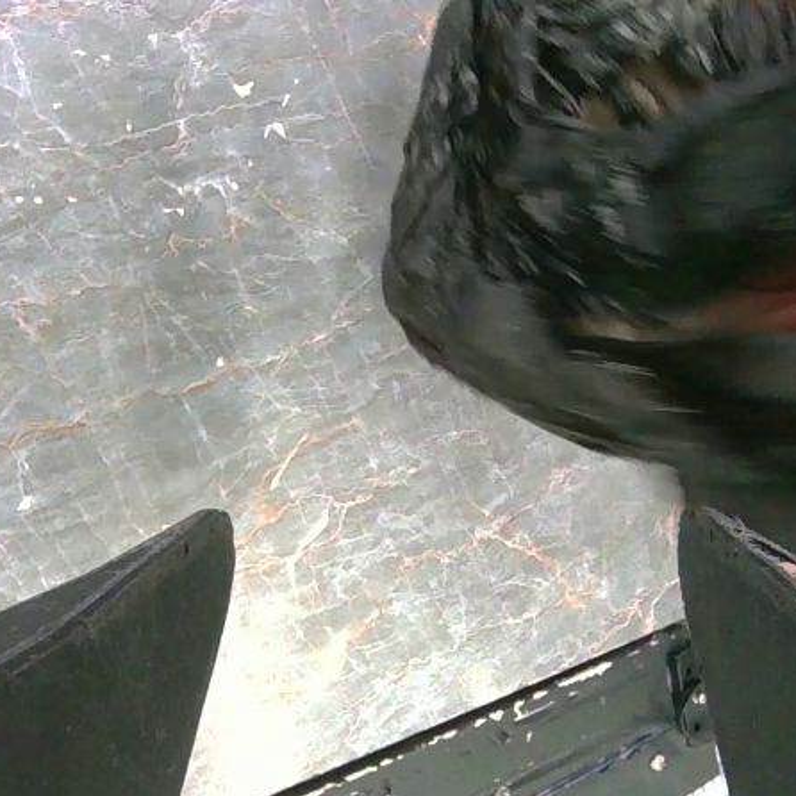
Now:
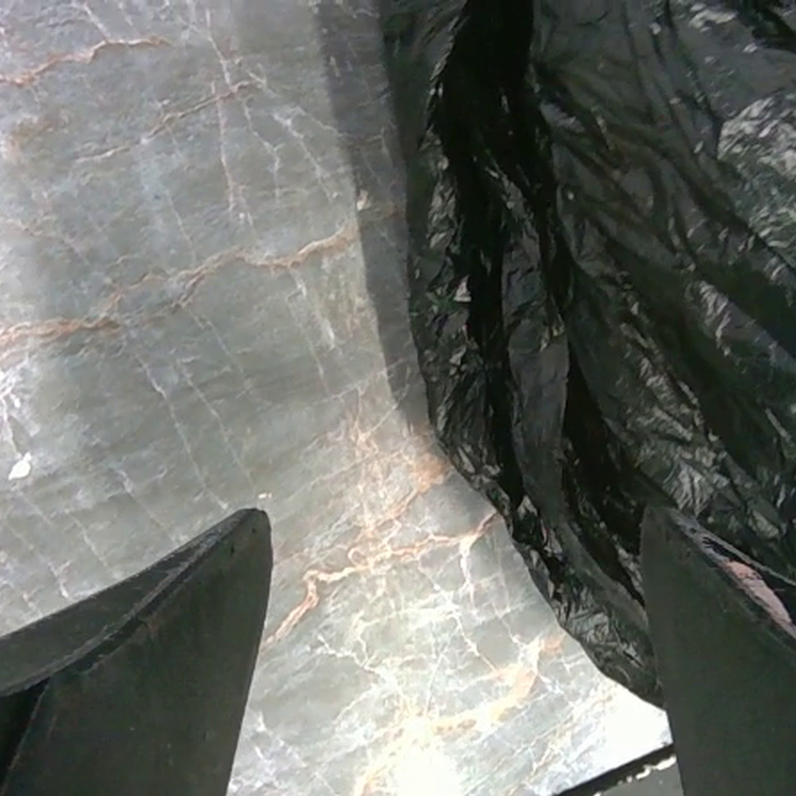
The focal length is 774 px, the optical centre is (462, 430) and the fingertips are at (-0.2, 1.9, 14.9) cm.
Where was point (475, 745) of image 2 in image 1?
[307, 708]
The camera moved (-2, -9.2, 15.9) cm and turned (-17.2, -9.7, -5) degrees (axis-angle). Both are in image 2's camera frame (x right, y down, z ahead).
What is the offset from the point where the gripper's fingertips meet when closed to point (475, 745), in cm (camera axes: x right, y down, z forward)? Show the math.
Match in image 1: (307, 708)
Lens distortion: small
Without the rotation = (307, 708) rotated by (17.2, 9.7, 5) degrees = (434, 454)
Disparity in y = 454 - 745 = -291 px
Pixels from centre = 454 - 430 = 24 px
Depth = (focal length * move down - pixels from centre * move ahead) / disparity = (774 * (-9.2) - 24 * 15.9) / (-291) = (-7120.8 - 381.6) / (-291) = -7502.4 / (-291) = 25.8 cm
Right of the camera = (x - centre x) * depth / focal length = (475 - 462) * 25.8 / 774 = 0.4 cm
Down from the camera = (y - centre y) * depth / focal length = (745 - 430) * 25.8 / 774 = 10.5 cm
From the fingertips = (right, down, depth) - fingertips = (0.4, 10.5, 25.8) - (-0.2, 1.9, 14.9) = (0.6, 8.6, 10.9) cm
Would closing now pinch that exact spot? no
